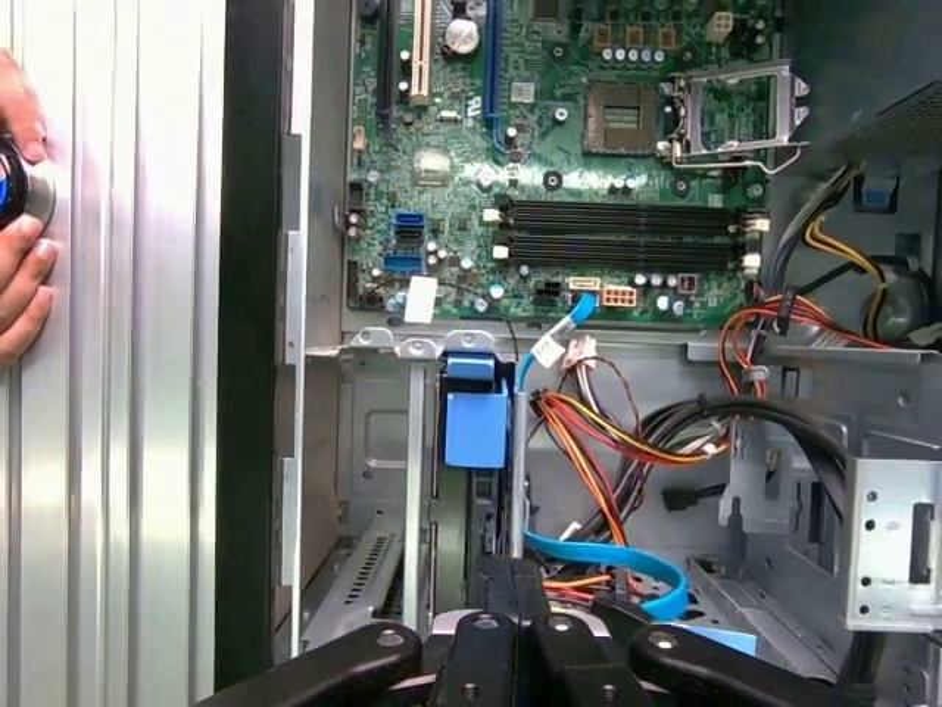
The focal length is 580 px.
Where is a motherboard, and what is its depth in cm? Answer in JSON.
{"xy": [524, 177], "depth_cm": 34.7}
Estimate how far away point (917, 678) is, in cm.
21.5
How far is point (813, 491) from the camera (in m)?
0.350
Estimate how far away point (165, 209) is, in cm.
36.8
